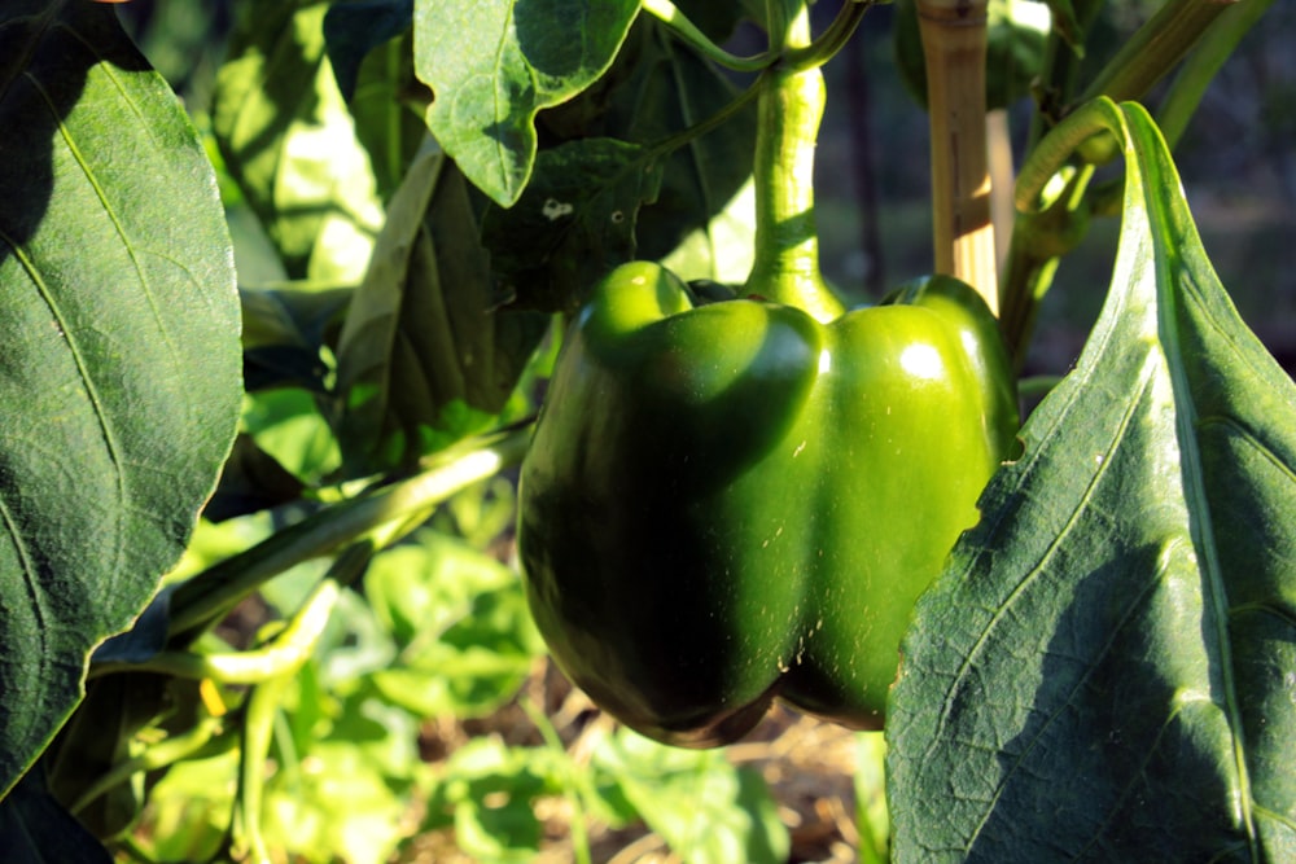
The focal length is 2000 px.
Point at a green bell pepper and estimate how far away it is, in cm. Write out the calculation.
Pixel: (752, 495)
Opposite edges: (550, 647), (993, 320)
Size in pixels = √((993 - 550)² + (647 - 320)²) = 551 px
Actual size ≈ 9.2 cm
Depth = focal length × actual size / size in pixels = 2000 × 9.2 / 551 = 33.4 cm
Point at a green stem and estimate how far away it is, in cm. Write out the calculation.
Pixel: (336, 530)
Opposite edges: (173, 613), (530, 432)
Size in pixels = √((530 - 173)² + (613 - 432)²) = 400 px
Actual size ≈ 7.9 cm
Depth = focal length × actual size / size in pixels = 2000 × 7.9 / 400 = 39.5 cm
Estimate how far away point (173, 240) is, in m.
0.319
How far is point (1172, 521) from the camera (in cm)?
30.5
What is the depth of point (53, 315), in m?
0.314
